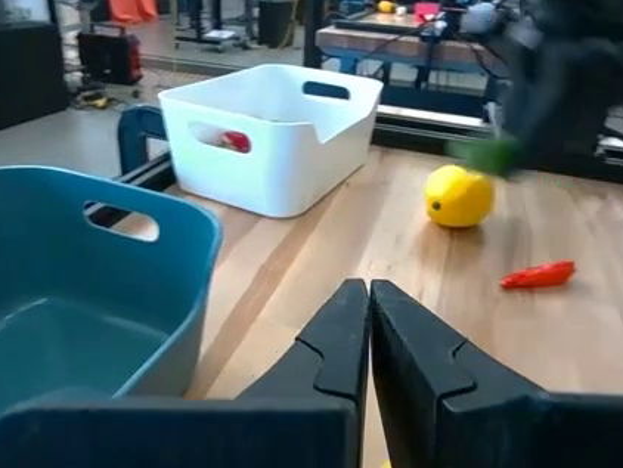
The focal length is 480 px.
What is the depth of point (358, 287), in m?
0.10
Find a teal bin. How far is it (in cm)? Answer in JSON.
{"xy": [21, 306], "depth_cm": 26.0}
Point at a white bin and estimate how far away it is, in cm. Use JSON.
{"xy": [270, 104], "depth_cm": 53.4}
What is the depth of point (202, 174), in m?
0.40
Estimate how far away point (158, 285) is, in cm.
24.3
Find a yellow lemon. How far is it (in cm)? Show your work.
Location: (461, 189)
Edge pixels: (425, 196), (493, 196)
Span in the image = 493 − 425 = 68 px
Physical span ≈ 5.4 cm
Depth = focal length × physical span ÷ span in the image = 480 × 5.4 ÷ 68 = 38.1 cm
